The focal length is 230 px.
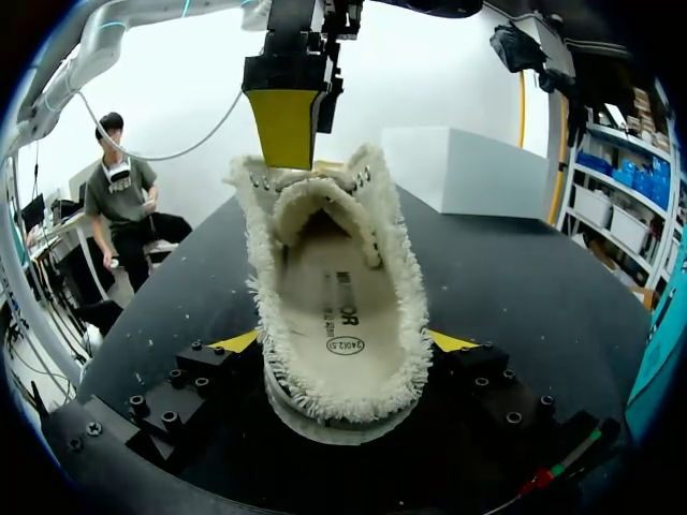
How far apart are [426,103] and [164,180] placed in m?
1.990

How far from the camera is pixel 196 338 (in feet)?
0.392

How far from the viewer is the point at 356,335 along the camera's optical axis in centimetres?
10.6

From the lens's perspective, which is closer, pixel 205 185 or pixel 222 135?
pixel 222 135

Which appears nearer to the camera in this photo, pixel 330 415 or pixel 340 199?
pixel 330 415

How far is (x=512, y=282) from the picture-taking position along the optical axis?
0.178m

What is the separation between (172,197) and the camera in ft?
4.402

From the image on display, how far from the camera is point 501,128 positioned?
1282mm

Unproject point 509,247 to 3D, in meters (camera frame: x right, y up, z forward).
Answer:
(0.218, 0.010, 0.246)

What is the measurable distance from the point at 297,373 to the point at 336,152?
1503 mm

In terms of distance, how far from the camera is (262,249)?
0.103m

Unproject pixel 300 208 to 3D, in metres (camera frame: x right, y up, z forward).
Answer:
(-0.027, 0.027, 0.131)

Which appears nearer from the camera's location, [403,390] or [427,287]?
[403,390]

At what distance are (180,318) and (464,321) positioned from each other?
208 millimetres

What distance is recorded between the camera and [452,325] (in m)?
0.138

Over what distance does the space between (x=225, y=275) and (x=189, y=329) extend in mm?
69

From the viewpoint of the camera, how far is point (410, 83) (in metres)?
1.162

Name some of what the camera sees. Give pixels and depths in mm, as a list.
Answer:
- tongue [322, 203]: 131 mm
